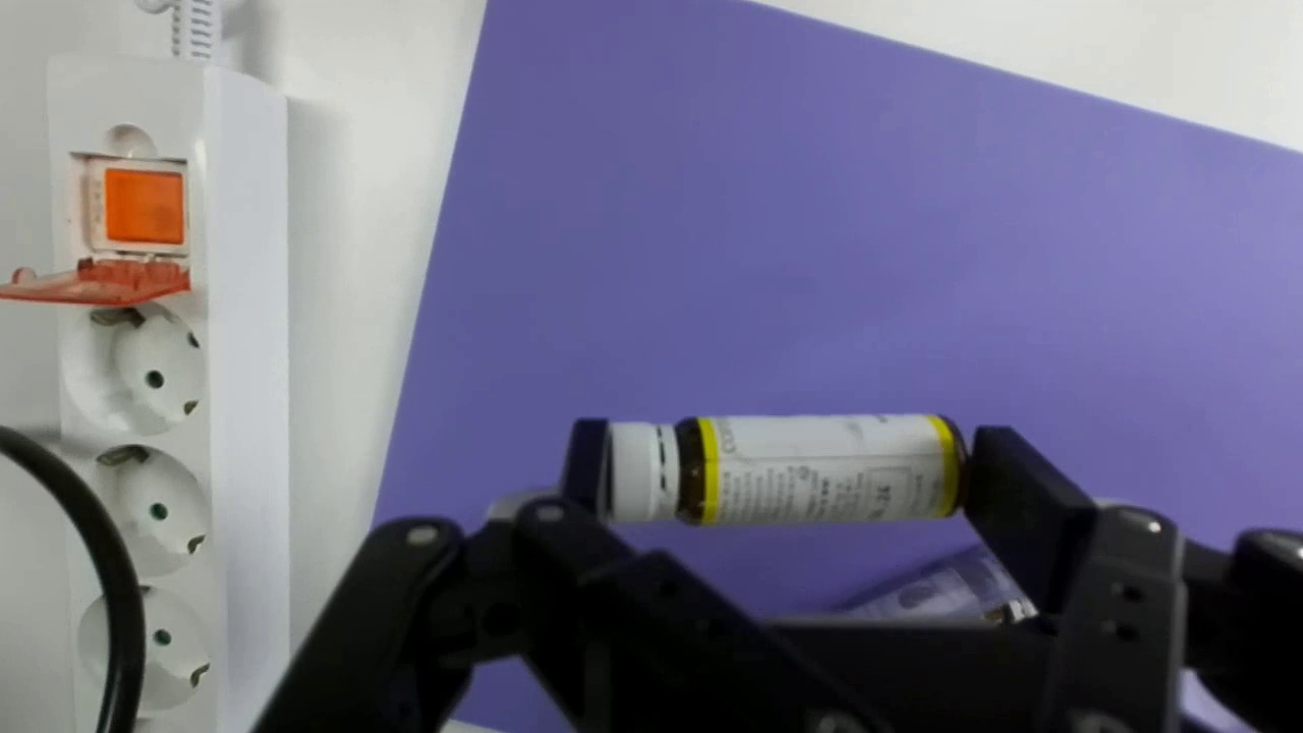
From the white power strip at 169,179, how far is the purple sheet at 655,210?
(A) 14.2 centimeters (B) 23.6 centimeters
A
